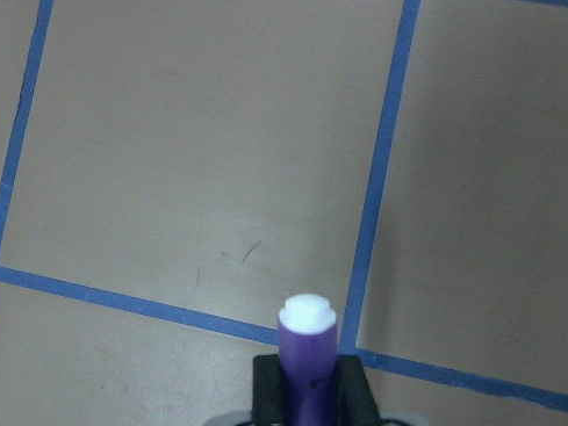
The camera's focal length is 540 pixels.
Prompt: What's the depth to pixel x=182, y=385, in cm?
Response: 34.7 centimeters.

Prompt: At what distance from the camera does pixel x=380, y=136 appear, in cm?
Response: 34.0 centimeters.

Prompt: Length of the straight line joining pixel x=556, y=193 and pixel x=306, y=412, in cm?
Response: 25.1 centimeters.

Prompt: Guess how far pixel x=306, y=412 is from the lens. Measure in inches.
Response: 5.9 inches.

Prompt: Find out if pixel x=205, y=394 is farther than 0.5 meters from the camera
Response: Nope.

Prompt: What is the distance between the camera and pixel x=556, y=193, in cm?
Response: 33.2 centimeters.

